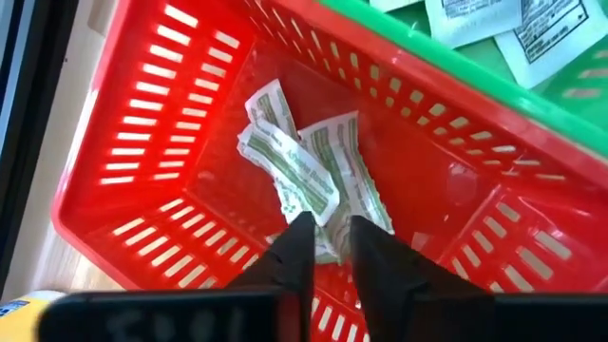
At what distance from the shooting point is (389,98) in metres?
0.110

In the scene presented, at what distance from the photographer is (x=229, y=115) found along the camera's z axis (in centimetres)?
14.9

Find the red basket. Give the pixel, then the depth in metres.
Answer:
(142, 123), 0.123 metres

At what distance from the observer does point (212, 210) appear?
0.158 m

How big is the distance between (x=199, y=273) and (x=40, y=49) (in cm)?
15.4

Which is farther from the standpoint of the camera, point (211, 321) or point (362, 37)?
point (362, 37)

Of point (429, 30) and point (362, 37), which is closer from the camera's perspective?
point (362, 37)

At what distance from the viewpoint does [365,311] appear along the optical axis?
86 mm

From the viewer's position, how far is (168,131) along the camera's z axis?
13.6 centimetres

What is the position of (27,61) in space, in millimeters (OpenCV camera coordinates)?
(-151, -61, 165)

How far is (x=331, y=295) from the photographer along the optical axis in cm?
14.6

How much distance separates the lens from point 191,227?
0.480ft

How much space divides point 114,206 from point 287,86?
91 mm

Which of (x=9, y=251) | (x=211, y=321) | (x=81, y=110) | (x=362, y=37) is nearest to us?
(x=211, y=321)

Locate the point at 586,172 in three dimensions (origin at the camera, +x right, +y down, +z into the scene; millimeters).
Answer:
(62, 0, 67)

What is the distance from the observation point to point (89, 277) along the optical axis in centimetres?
19.9

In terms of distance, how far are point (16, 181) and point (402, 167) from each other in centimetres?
23.5

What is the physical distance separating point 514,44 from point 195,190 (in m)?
0.151
